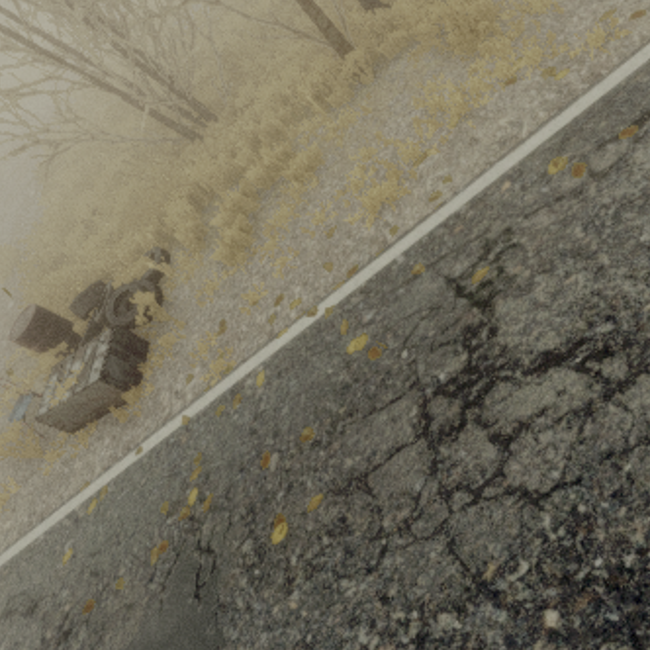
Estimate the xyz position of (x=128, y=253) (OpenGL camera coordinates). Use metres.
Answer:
(-2.88, 1.12, -9.52)

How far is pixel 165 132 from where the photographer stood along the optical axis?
36.6 feet

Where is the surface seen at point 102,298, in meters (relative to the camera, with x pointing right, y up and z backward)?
(-3.01, 0.42, -8.91)

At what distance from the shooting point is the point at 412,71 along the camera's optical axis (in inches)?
274

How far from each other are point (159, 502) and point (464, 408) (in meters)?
3.24

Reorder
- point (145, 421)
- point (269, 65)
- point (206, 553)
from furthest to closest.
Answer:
point (269, 65)
point (145, 421)
point (206, 553)

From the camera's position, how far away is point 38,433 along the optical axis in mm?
8708

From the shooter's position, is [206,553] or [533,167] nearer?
[533,167]

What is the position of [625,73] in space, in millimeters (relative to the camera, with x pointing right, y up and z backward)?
(2364, 1981, -4541)

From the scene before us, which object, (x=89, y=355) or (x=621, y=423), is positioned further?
(x=89, y=355)

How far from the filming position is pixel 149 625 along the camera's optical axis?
17.4 feet

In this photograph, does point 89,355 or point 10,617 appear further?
point 89,355

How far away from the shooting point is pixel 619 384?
3465 mm

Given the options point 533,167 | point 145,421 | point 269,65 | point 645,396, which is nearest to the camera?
point 645,396

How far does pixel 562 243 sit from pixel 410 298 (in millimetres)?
1313

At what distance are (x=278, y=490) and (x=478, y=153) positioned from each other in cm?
335

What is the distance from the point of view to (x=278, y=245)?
23.4ft

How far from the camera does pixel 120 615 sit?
564 centimetres

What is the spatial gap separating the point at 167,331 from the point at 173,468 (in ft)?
7.36

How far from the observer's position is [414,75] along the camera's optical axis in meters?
6.89

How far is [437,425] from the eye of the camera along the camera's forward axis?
4.23 meters

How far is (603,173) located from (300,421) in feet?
9.91

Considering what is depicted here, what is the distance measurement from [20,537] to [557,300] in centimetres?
664
